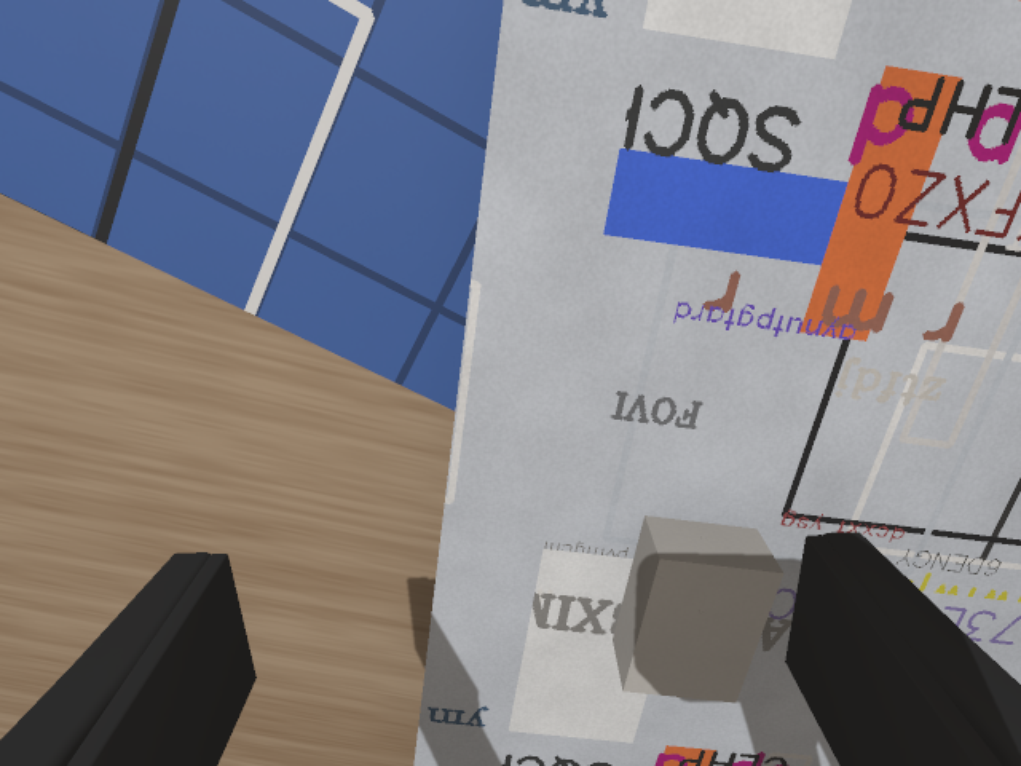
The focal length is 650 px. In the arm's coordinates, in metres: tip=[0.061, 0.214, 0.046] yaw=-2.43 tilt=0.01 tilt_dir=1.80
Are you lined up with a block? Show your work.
Block: at (694, 608)
Where the gripper would land: (515, 460)
Error right in the image ≈ 0.035 m
Error up in the image ≈ -0.026 m
Image right, in the arm's axes = (cos(yaw), sin(yaw)) = (cos(-2.43), sin(-2.43)) = (-0.757, -0.653)
Image up, in the arm's axes = (-sin(yaw), cos(yaw)) = (0.653, -0.757)
Move = error right · image right + error up · image up = 0.035 · (-0.757, -0.653) + (-0.026) · (0.653, -0.757) = (-0.043, -0.003) m
Goal = tip + move = (0.061, 0.214) + (-0.043, -0.003) = (0.018, 0.211) m
Length of the move = √((-0.043)² + (-0.003)²) = 0.043 m
Lined up (within 0.02 m)? 0.043 ≥ 0.02, so no
